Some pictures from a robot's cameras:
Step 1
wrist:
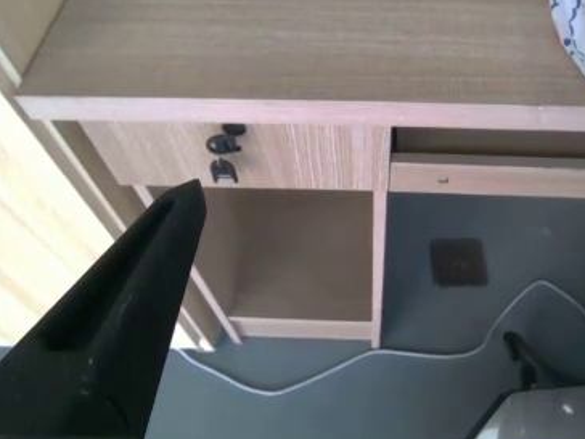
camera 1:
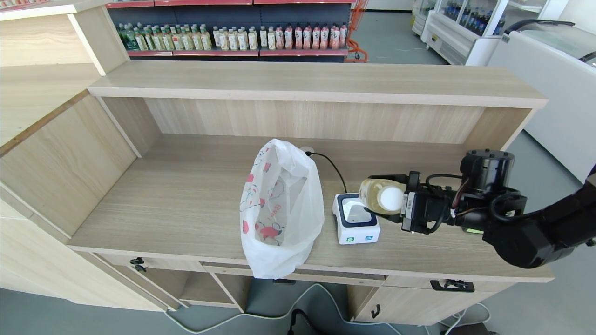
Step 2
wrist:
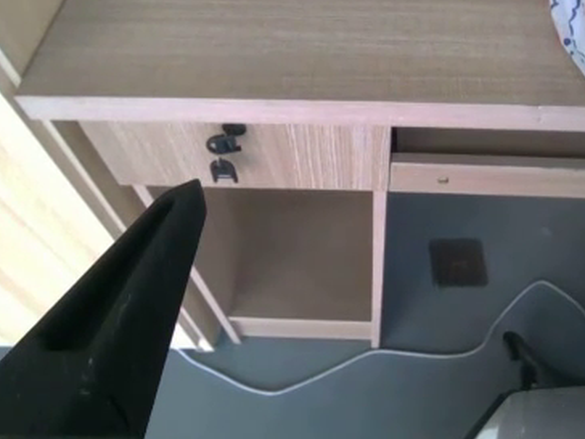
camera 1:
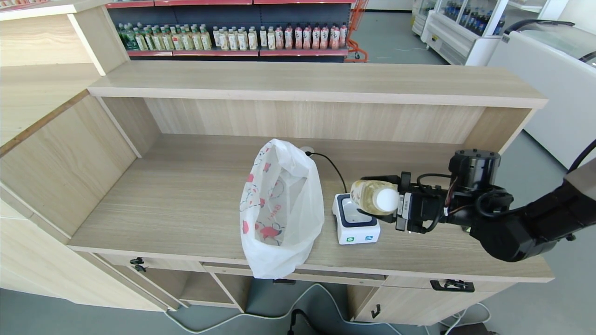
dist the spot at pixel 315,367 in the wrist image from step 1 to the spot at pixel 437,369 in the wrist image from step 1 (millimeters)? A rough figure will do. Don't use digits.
two hundred thirty-four millimetres
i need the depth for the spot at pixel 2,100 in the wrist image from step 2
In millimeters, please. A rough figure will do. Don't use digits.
four hundred eighty millimetres
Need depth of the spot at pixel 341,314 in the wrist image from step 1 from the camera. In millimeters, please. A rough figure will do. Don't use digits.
nine hundred fifty-one millimetres
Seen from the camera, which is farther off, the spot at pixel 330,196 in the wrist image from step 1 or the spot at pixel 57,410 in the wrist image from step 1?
the spot at pixel 330,196 in the wrist image from step 1
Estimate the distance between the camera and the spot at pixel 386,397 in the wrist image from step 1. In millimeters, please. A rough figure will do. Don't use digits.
nine hundred seventy-eight millimetres
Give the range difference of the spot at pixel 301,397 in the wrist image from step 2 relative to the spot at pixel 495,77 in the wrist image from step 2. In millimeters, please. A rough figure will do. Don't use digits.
five hundred sixty-four millimetres
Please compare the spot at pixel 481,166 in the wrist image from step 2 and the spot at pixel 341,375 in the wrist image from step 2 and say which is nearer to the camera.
the spot at pixel 481,166 in the wrist image from step 2
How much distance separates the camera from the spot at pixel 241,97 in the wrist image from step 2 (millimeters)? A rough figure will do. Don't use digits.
four hundred forty-five millimetres
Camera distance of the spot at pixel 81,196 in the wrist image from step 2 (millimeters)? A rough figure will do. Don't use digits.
five hundred ninety-six millimetres
